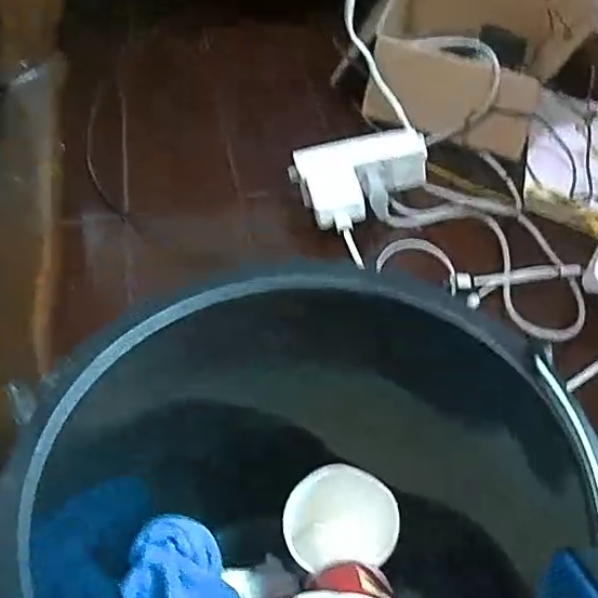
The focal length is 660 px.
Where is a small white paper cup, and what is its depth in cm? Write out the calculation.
Position in the image: (342, 508)
Endpoints: (281, 526), (398, 510)
Size in pixels = sqrt((398 - 281)^2 + (526 - 510)^2) = 118 px
Physical size: about 7.3 cm
Depth = focal length * physical size / size in pixels = 660 * 7.3 / 118 = 40.8 cm
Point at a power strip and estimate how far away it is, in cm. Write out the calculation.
Position in the image: (359, 169)
Endpoints: (354, 138), (373, 214)
Size in pixels = sqrt((373 - 354)^2 + (214 - 138)^2) = 78 px
Physical size: about 8.0 cm
Depth = focal length * physical size / size in pixels = 660 * 8.0 / 78 = 67.7 cm
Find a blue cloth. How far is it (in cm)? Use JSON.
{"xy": [174, 592], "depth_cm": 33.3}
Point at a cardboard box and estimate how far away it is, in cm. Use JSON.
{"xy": [472, 43], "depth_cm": 65.5}
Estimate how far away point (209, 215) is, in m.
0.664
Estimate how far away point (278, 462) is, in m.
0.418
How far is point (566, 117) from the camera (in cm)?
69.6
